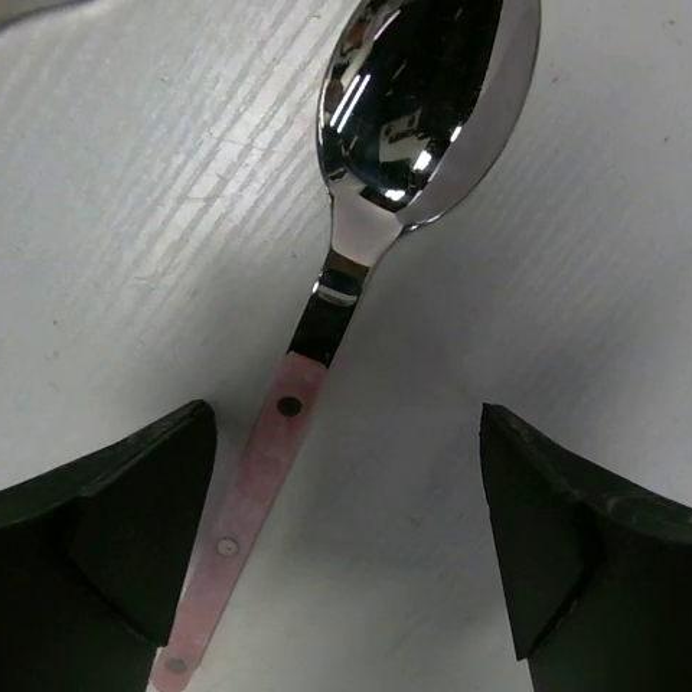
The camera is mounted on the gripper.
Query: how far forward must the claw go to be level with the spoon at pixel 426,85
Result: 0.035 metres
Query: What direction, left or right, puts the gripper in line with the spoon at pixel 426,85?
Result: Right
